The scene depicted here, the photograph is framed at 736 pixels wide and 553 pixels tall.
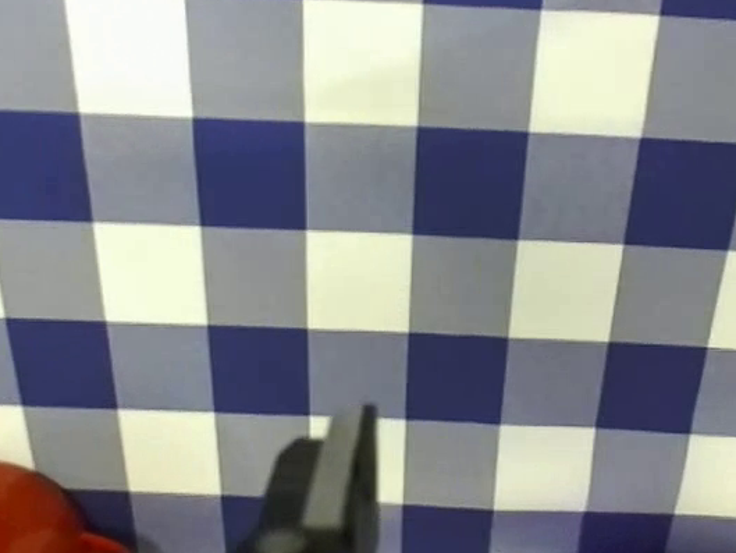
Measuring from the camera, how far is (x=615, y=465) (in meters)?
0.432

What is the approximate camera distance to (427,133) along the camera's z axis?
1.217 ft

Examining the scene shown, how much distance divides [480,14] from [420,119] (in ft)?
0.139

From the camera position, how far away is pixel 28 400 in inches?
17.44

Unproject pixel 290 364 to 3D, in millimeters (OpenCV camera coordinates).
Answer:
(-31, 36, 422)

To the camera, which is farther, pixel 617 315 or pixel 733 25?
pixel 617 315

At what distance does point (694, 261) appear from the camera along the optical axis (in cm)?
38.4

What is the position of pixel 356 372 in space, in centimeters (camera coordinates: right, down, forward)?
(-0.4, 4.0, 42.1)

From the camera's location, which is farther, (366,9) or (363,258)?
(363,258)

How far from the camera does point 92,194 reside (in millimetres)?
395

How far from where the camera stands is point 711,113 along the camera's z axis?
1.173 ft

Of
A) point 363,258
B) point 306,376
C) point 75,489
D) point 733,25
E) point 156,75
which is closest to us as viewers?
point 733,25

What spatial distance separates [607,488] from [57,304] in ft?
0.795

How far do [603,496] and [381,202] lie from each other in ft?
0.552

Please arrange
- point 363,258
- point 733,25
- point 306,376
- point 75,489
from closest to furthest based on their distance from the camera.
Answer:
point 733,25 < point 363,258 < point 306,376 < point 75,489

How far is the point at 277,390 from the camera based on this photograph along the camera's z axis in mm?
429

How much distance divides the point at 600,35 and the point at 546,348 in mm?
127

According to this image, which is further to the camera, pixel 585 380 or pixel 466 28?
pixel 585 380

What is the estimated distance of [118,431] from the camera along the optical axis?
446mm

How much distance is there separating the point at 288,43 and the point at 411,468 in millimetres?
188

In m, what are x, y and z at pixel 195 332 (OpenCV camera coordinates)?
(-0.069, 0.023, 0.419)

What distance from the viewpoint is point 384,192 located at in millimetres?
383

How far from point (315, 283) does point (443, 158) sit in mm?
73
